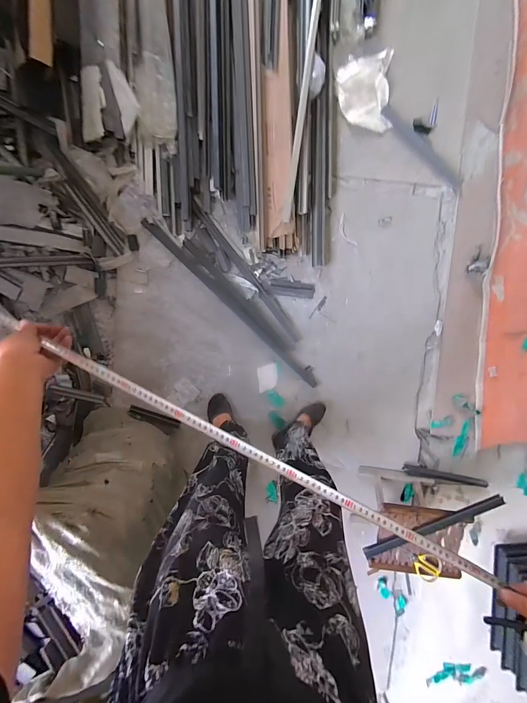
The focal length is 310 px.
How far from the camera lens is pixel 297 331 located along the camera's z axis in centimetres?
126.1

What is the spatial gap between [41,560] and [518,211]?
1864 millimetres

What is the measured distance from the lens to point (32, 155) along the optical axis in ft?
3.55

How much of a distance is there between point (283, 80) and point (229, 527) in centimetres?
137.4

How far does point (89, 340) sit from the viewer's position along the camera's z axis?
3.880 ft

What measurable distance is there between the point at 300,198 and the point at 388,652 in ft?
6.49

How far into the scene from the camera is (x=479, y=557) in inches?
53.38

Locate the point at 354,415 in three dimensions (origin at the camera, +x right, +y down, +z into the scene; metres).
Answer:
(0.382, 0.267, 1.310)

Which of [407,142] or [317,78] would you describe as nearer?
[317,78]

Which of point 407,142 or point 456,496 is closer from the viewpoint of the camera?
point 407,142

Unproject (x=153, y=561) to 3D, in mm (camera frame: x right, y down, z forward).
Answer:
(-195, 373, 556)

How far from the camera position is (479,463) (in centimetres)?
137.9

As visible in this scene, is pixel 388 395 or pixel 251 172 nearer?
pixel 251 172

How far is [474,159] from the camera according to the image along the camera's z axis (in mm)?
1244

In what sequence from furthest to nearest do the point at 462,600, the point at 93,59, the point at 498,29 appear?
the point at 462,600, the point at 498,29, the point at 93,59

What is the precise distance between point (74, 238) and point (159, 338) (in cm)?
46.2

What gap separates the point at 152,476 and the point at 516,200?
1.66 meters

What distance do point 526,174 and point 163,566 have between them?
1.76 metres

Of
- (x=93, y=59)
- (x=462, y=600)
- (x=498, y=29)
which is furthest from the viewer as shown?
(x=462, y=600)

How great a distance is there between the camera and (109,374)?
511mm

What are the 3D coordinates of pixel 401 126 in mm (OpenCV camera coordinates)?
(530, -864, 1200)

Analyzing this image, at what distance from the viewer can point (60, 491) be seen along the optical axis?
2.629 ft

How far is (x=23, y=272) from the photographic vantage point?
3.585 feet
